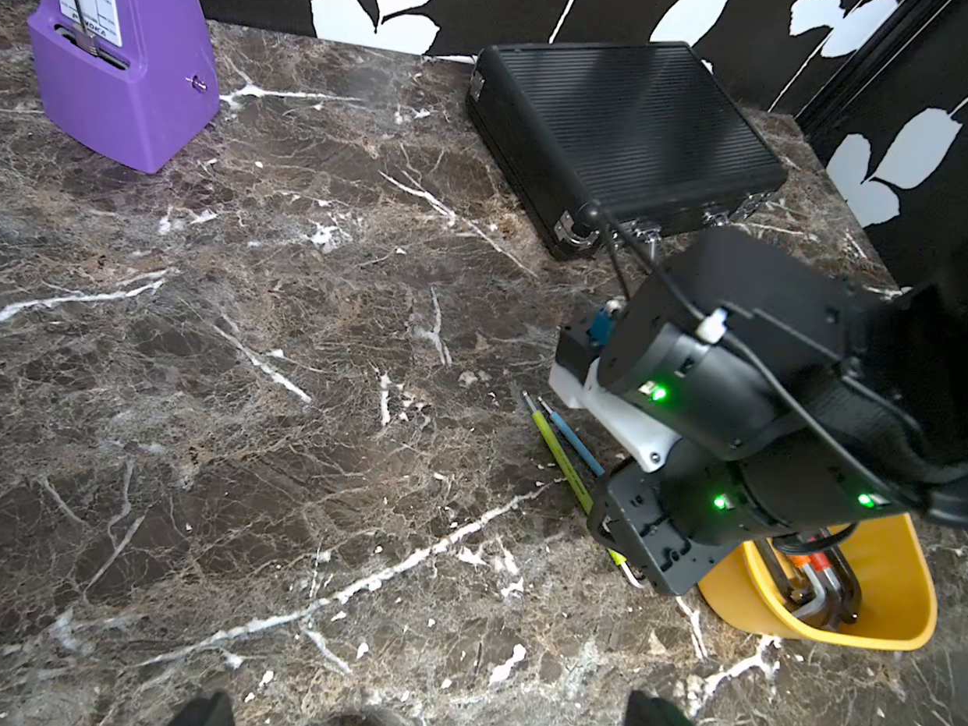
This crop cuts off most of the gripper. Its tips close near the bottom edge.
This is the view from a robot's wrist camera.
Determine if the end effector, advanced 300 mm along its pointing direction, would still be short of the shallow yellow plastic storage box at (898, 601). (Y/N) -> N
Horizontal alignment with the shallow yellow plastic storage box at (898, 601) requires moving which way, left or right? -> Right!
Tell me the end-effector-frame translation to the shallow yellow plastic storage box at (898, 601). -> 333 mm to the right, then 189 mm down, then 222 mm forward
